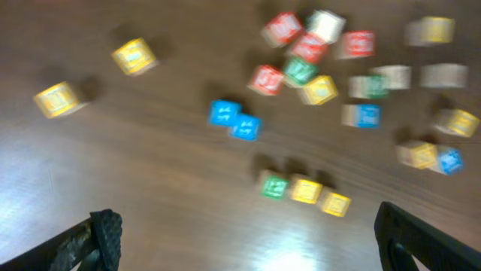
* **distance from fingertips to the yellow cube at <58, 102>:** 30 centimeters
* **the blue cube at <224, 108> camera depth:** 31 centimeters
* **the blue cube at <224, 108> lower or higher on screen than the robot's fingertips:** higher
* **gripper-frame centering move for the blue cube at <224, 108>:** 2 centimeters to the left and 3 centimeters down
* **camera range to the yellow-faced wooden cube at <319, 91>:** 33 centimeters
